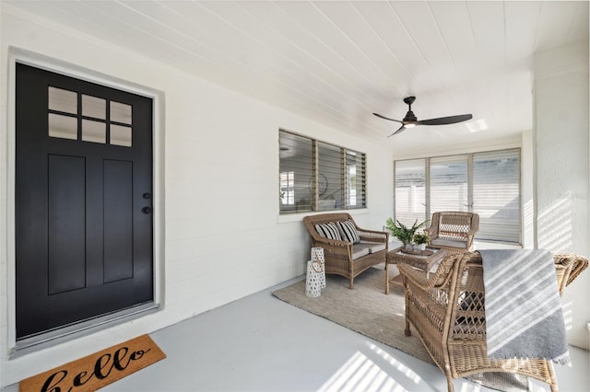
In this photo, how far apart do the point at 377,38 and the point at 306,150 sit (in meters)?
2.33

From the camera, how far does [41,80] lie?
1939 millimetres

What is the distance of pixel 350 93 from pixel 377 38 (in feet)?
3.57

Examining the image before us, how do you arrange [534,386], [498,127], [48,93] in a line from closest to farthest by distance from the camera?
[534,386]
[48,93]
[498,127]

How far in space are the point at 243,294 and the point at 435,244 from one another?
10.3ft

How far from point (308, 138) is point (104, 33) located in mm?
2875

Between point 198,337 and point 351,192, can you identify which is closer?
point 198,337

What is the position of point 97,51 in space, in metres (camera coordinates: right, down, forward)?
(-1.59, -1.17, 2.08)

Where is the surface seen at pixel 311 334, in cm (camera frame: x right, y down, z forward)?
(14, 122, 228)

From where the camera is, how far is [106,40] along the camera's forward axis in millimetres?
2090

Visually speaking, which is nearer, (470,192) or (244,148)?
(244,148)

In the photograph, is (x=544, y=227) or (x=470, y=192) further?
(x=470, y=192)

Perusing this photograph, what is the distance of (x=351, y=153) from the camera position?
5430 millimetres

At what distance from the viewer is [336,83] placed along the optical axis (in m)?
2.88

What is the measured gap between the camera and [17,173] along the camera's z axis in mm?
1833

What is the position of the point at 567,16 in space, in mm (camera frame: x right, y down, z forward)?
(1900, -1257, 1803)

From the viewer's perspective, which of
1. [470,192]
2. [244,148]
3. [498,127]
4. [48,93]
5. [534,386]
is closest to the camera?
[534,386]

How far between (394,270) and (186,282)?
120 inches

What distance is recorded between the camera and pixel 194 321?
8.34ft

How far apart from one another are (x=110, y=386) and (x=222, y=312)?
1.14 meters

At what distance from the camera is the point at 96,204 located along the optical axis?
2.16 metres

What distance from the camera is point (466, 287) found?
59.7 inches

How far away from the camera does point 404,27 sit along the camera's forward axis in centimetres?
193
